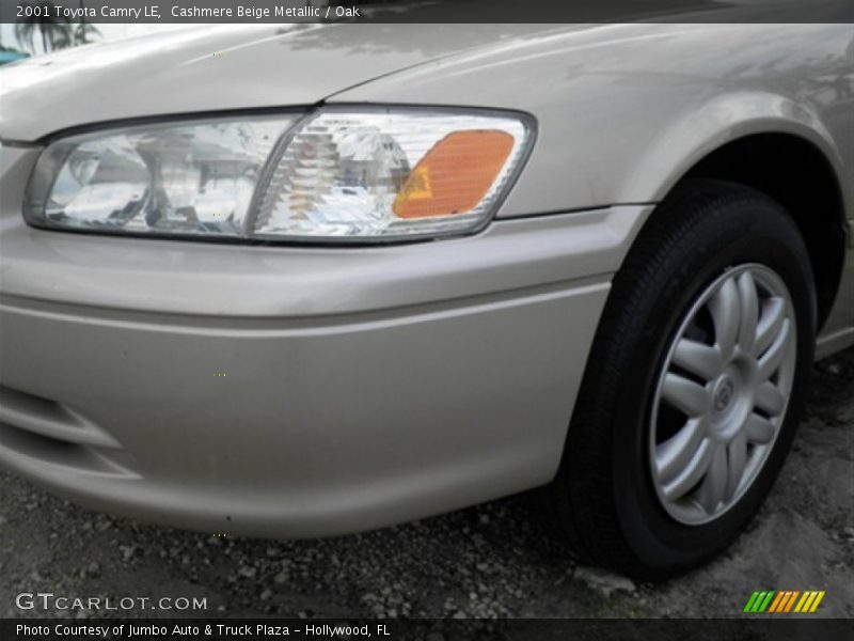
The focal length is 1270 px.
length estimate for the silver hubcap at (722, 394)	0.41 metres
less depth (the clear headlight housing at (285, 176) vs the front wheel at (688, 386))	The clear headlight housing
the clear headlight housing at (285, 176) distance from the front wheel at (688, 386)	0.68 metres
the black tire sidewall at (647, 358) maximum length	0.57 metres
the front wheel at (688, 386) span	0.60 metres
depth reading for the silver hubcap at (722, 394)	1.95 metres
